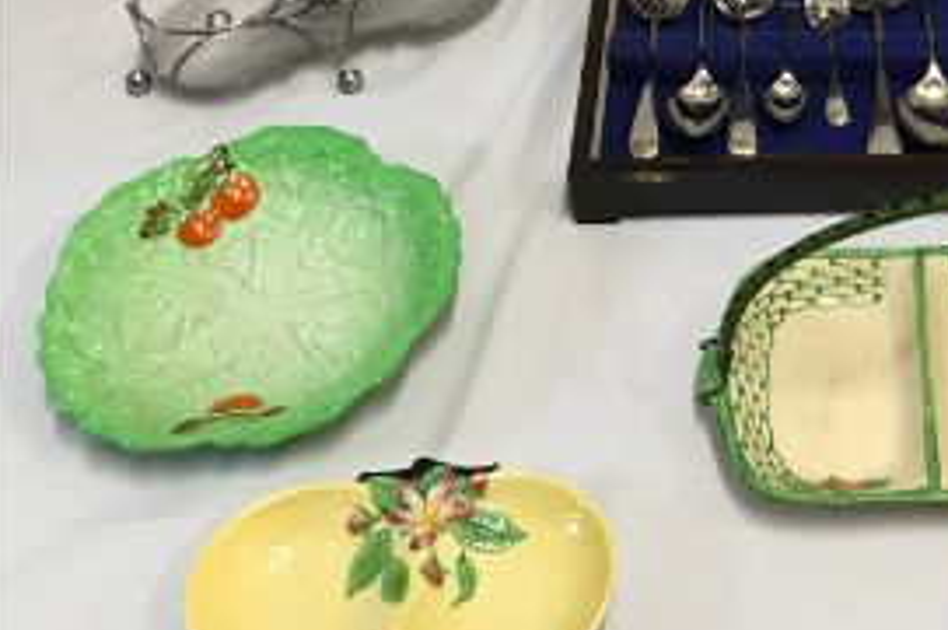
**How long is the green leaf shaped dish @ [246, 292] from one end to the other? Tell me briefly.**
Maybe 0.8 feet.

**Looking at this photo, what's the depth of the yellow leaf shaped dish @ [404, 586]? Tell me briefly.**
4.2 feet or so.

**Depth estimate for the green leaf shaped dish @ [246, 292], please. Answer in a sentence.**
The depth is 4.6 feet.

